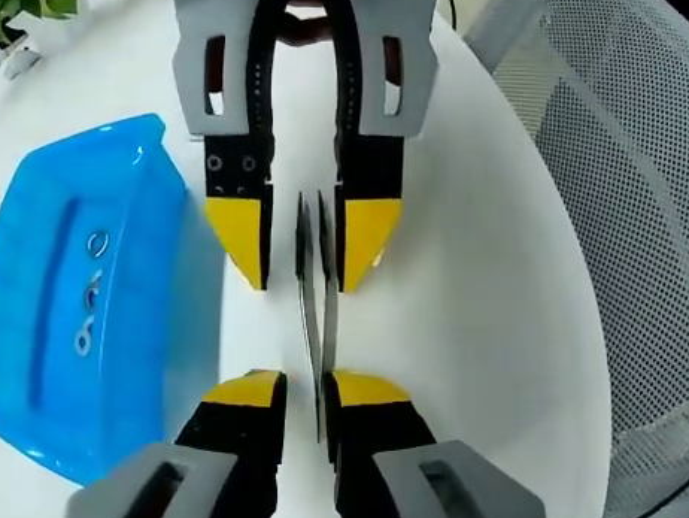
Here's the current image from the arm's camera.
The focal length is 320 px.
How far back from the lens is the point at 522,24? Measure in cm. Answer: ~19.6 centimeters
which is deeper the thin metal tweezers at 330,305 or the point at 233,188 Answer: the thin metal tweezers at 330,305
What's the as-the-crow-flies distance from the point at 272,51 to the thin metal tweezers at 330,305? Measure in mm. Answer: ~106 millimeters
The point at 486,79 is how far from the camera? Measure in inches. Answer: ~8.5 inches
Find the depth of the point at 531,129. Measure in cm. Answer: ~24.6 centimeters
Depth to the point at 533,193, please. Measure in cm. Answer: ~17.0 centimeters
